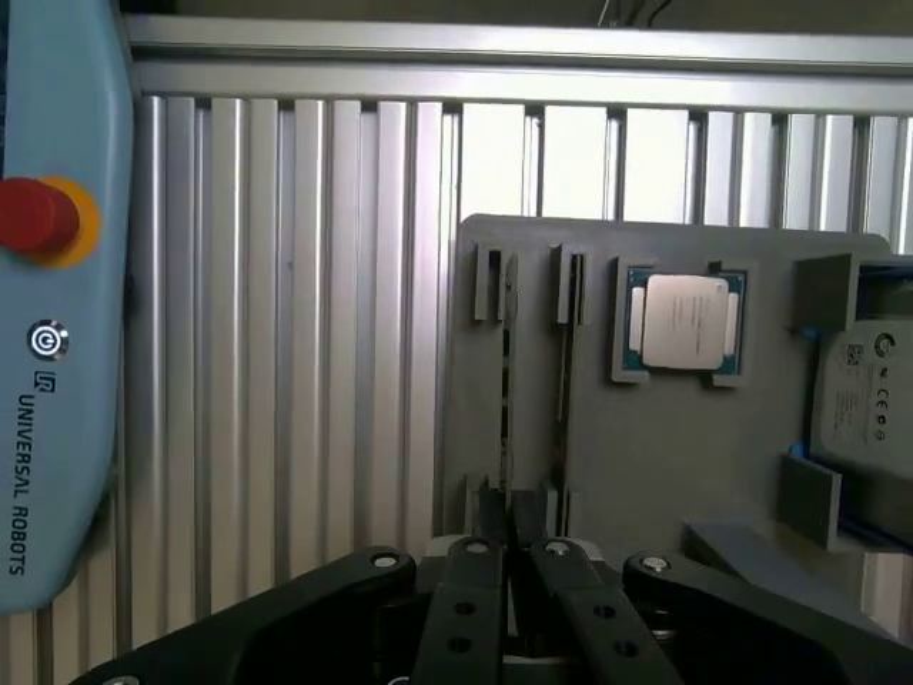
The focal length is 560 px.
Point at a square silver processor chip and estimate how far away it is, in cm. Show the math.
Position in the image: (686, 307)
Edges: (681, 368), (688, 275)
Apparent span = sqrt((688 - 681)^2 + (368 - 275)^2) = 93 px
Physical span ≈ 4.2 cm
Distance = focal length * physical span / apparent span = 560 * 4.2 / 93 = 25.3 cm
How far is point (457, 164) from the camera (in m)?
0.274
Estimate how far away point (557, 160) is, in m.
0.271
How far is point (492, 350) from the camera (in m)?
0.266
